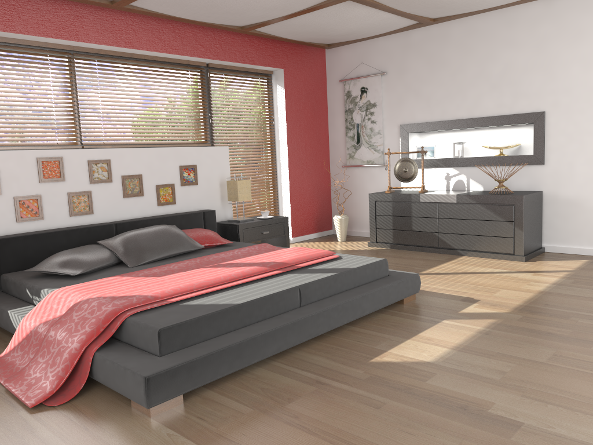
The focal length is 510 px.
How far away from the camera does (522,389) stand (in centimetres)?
222

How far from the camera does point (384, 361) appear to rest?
8.50 feet

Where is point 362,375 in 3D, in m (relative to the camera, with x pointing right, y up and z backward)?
(0.31, -0.73, -2.43)

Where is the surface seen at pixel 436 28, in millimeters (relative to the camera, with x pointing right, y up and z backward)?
(1528, 2114, -5589)

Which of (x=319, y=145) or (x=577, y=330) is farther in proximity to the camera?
(x=319, y=145)

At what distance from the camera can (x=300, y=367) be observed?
2560 millimetres

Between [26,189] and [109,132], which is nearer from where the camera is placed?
[26,189]

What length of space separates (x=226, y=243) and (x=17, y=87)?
6.93 feet

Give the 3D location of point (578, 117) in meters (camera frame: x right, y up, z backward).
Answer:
(2.61, 0.97, -4.76)

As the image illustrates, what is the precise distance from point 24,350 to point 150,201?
2235 millimetres

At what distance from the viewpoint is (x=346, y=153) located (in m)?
6.64

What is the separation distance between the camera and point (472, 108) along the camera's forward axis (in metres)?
5.43

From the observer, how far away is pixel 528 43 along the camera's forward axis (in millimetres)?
4975

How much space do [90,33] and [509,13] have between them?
395cm

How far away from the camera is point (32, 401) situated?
2.26 metres

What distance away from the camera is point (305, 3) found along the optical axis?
4460mm

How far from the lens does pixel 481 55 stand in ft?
17.4

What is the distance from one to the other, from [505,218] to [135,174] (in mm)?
3427

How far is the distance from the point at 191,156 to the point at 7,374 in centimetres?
292

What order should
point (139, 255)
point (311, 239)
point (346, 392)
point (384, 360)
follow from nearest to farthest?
point (346, 392) → point (384, 360) → point (139, 255) → point (311, 239)

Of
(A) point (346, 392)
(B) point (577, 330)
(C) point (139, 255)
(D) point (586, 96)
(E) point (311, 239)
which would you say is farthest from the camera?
(E) point (311, 239)

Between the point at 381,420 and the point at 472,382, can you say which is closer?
the point at 381,420

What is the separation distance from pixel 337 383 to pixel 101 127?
3471 mm
